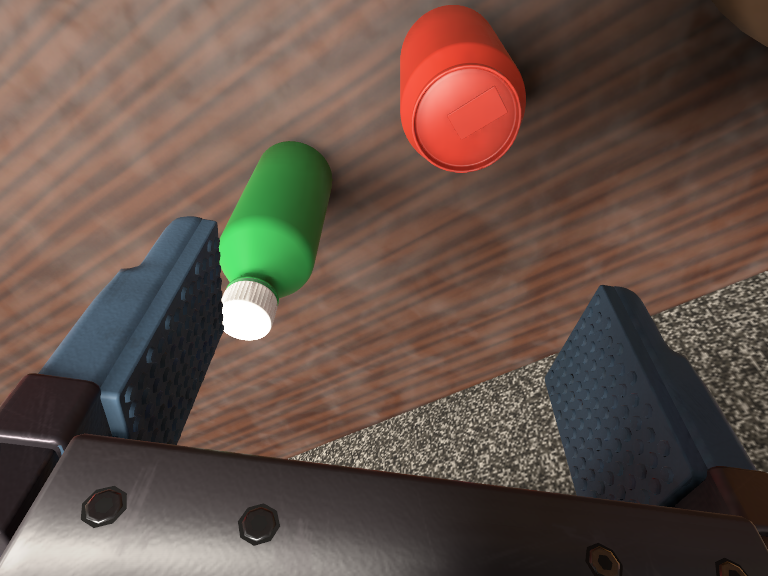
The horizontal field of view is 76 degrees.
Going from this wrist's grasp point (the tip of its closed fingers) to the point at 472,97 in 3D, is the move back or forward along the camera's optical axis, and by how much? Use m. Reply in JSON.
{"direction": "forward", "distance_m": 0.087}

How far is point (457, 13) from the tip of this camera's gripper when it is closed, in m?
0.205

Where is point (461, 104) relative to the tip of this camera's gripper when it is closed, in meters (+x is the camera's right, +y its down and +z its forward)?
(0.031, -0.088, 0.089)

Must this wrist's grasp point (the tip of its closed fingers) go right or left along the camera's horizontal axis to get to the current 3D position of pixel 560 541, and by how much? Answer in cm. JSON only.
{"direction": "right", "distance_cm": 1.8}

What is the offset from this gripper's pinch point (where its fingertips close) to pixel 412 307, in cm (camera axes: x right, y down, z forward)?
(2.2, 1.3, 31.9)

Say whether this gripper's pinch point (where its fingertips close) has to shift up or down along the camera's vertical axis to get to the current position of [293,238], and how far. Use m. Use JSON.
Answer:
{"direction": "up", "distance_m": 0.033}

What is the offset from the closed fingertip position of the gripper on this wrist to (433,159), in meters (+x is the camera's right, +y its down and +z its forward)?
(0.020, -0.068, 0.105)

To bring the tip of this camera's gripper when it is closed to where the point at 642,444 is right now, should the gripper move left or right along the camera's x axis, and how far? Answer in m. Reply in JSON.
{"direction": "right", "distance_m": 0.047}

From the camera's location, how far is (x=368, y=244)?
1.332 feet

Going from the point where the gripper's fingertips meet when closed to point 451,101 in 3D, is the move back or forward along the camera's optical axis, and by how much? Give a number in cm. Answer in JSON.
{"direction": "forward", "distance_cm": 8.8}

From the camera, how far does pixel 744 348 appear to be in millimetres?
1246

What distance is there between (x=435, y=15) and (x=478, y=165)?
0.098 meters

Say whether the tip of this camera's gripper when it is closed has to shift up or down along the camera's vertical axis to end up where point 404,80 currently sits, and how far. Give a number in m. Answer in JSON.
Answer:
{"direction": "up", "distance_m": 0.106}

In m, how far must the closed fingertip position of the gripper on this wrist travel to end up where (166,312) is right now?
0.061

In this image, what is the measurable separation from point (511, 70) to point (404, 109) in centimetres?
5.1

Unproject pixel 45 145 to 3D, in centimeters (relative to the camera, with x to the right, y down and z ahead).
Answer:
(-24.8, -10.4, 35.7)

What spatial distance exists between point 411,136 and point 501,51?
0.177ft

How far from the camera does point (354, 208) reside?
0.384 meters

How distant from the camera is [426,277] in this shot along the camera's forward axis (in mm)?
427

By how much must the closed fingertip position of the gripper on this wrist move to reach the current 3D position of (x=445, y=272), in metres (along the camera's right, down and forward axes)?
(0.049, -0.019, 0.291)
